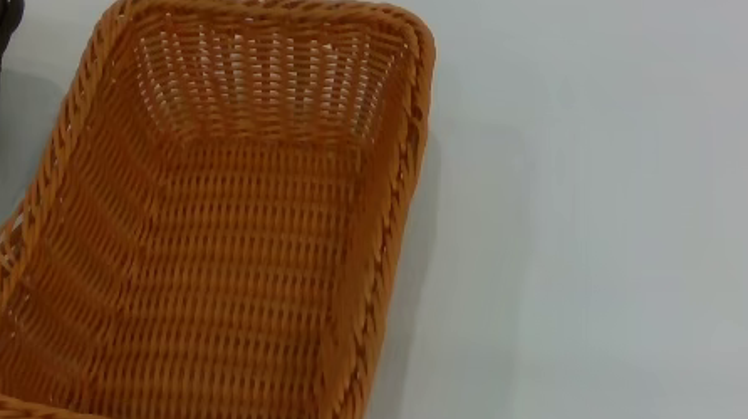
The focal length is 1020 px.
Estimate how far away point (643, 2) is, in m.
0.67
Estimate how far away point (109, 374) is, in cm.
53.5
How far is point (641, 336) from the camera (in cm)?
53.8
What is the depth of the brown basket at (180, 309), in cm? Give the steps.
Real span ≈ 19.0 cm
Opposite edges: (31, 186), (395, 265)
Apparent span = sqrt((395 - 31)^2 + (265 - 186)^2) = 372 px
Distance from the camera = focal length * real span / apparent span = 1020 * 19.0 / 372 = 52.1 cm
